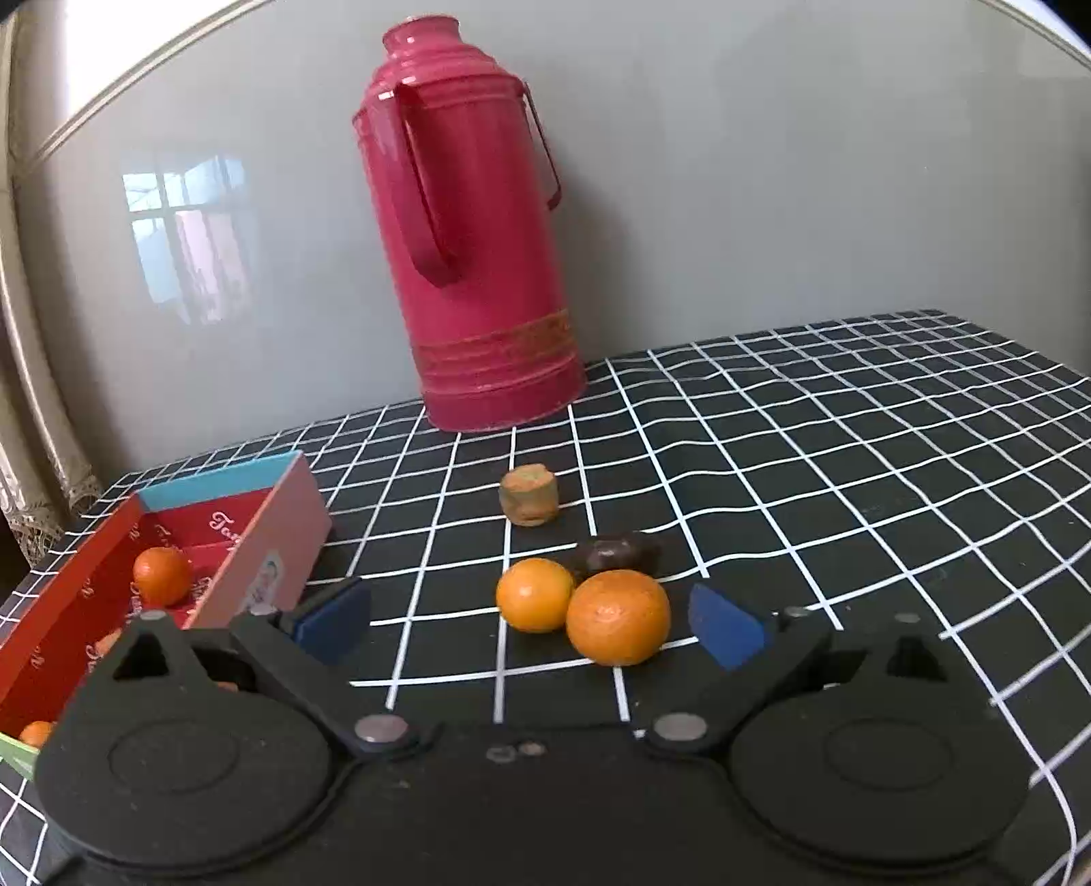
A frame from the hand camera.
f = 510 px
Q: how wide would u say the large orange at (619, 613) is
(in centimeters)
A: 3.7
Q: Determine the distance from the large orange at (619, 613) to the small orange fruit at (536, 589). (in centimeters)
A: 4.0
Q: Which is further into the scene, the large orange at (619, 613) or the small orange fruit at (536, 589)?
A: small orange fruit
